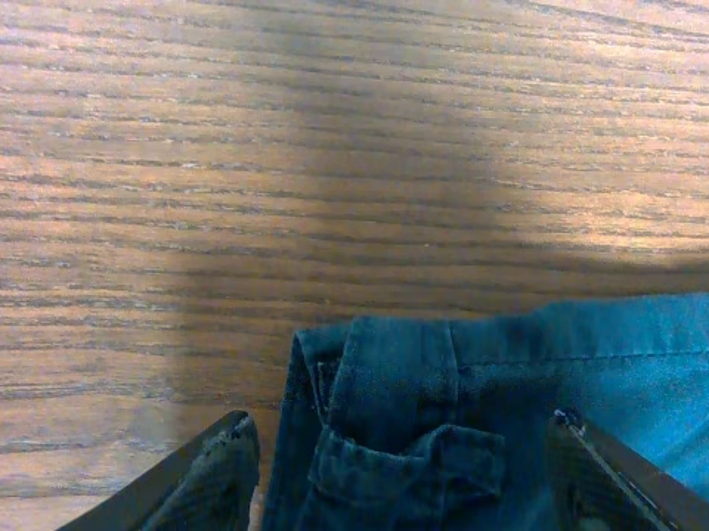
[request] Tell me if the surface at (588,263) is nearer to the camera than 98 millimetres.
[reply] nope
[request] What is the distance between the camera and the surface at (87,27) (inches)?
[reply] It's about 5.4 inches away.
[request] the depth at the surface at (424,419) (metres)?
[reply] 0.104 metres, roughly.
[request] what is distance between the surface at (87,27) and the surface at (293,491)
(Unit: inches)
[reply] Roughly 5.2 inches in a straight line.
